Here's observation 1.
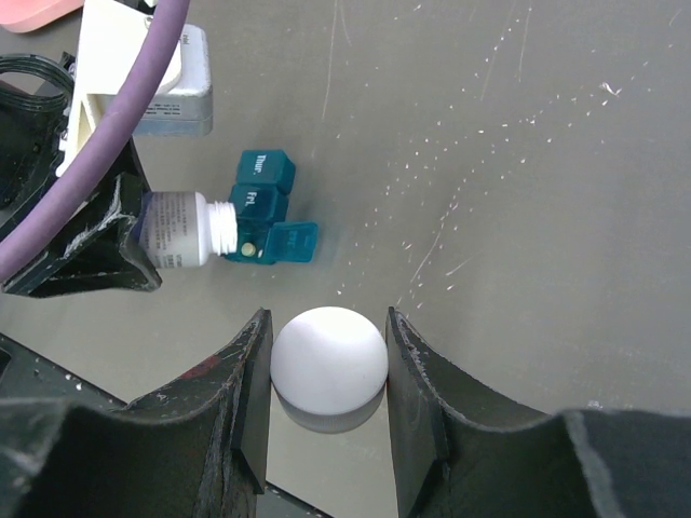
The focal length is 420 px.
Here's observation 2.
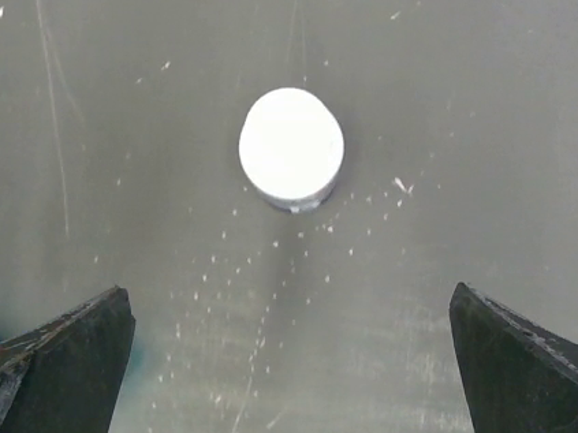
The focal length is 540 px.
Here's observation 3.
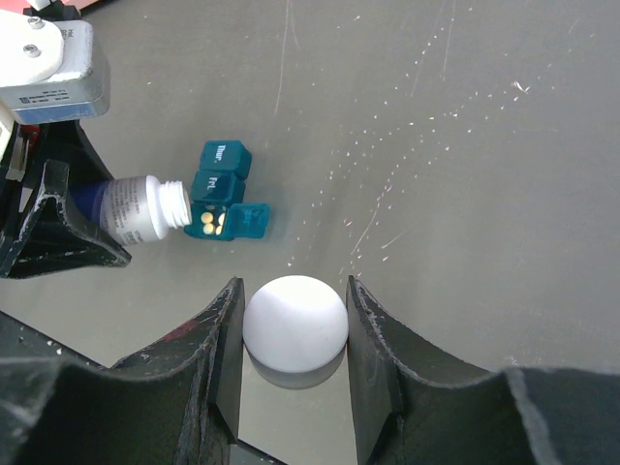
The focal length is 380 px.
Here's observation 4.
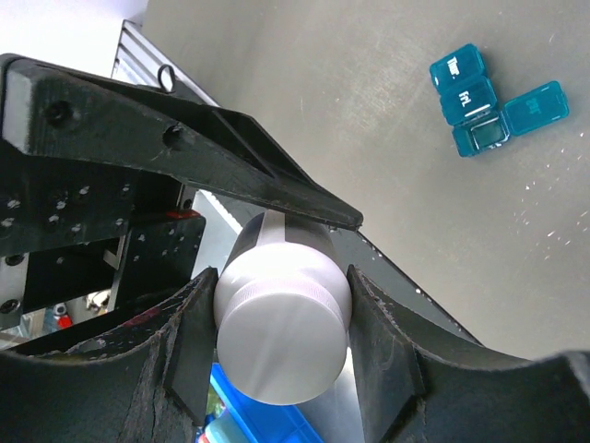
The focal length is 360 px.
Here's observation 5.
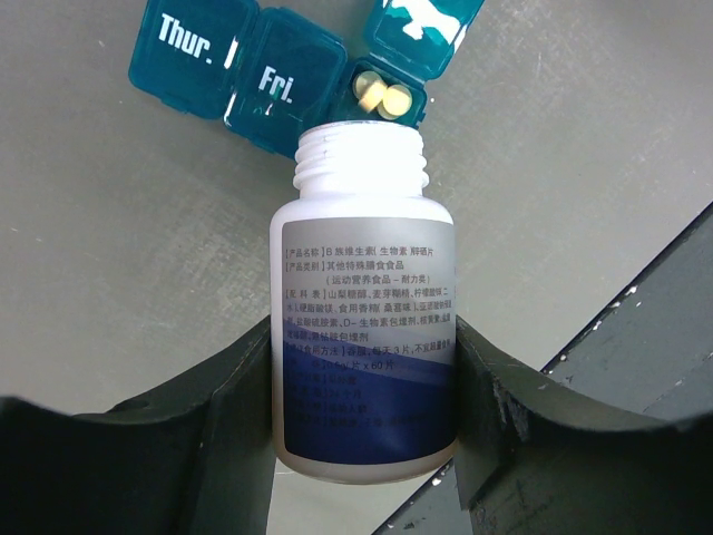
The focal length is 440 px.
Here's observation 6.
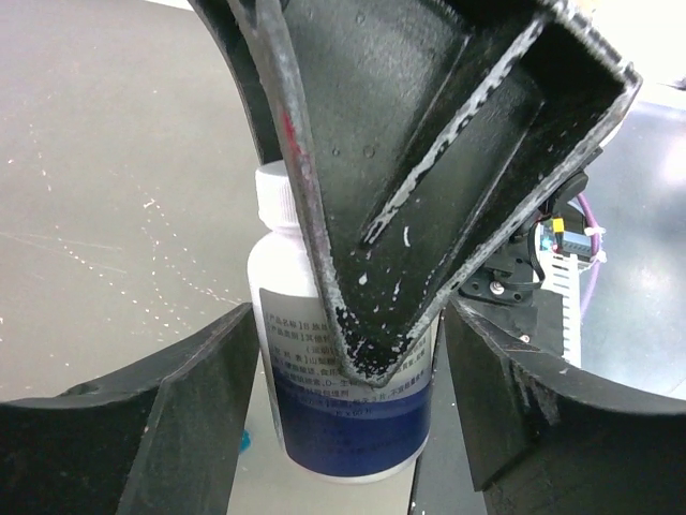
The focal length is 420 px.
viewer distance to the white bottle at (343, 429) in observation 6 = 11 cm
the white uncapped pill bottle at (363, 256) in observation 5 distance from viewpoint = 10 cm
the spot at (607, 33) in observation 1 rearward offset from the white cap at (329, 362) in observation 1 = 15 cm
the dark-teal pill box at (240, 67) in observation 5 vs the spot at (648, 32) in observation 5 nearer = the dark-teal pill box at (240, 67) in observation 5
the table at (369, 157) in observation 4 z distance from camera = 39 cm
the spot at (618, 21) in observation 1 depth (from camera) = 28 cm
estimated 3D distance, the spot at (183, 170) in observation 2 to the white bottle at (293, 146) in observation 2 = 10 cm
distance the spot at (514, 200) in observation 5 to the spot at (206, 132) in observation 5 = 13 cm
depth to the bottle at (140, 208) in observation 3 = 27 cm
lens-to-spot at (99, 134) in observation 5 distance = 16 cm
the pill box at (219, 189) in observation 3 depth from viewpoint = 32 cm
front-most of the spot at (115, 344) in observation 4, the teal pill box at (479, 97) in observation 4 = the spot at (115, 344) in observation 4
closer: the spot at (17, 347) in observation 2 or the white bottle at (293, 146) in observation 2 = the spot at (17, 347) in observation 2
